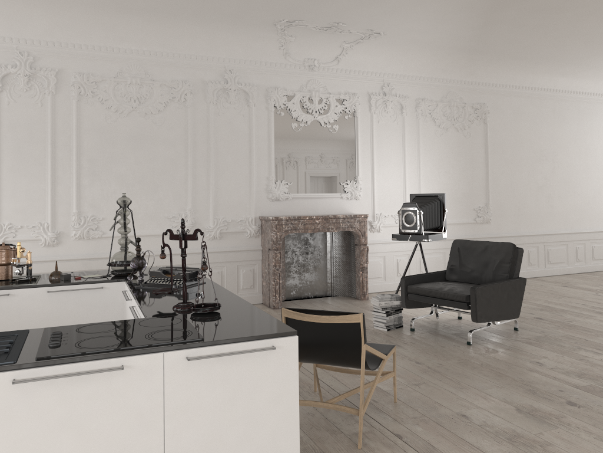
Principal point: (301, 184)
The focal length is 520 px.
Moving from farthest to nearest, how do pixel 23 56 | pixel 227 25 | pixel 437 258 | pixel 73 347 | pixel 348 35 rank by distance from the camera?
1. pixel 437 258
2. pixel 348 35
3. pixel 227 25
4. pixel 23 56
5. pixel 73 347

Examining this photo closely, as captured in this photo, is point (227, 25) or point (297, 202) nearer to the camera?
point (227, 25)

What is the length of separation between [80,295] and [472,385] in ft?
10.0

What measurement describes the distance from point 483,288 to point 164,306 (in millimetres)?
3434

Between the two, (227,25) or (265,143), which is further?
(265,143)

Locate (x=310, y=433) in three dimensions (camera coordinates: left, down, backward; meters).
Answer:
(-0.05, 1.56, -3.26)

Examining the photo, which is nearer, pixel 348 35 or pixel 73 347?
pixel 73 347

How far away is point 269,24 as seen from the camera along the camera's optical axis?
22.9 ft

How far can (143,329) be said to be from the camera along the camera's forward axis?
2329 mm

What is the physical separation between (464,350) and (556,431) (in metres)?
1.75

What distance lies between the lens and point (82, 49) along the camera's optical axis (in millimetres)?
6580

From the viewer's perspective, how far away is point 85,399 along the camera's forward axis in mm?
1943

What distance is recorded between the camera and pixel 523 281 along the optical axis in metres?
5.60

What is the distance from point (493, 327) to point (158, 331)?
4.64 m

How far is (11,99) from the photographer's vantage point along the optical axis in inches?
247

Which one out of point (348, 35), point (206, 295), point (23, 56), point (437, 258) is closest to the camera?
point (206, 295)

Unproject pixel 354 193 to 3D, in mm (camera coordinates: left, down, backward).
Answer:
(-819, 138, -8004)

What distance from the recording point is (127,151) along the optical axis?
6.77 m

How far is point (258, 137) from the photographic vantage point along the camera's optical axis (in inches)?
294

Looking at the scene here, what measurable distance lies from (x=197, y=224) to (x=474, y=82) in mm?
5354

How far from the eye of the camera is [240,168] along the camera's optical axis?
7.36 meters

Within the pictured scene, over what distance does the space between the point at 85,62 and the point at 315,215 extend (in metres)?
3.62

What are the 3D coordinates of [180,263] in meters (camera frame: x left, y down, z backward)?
(1.62, 1.05, -6.96)
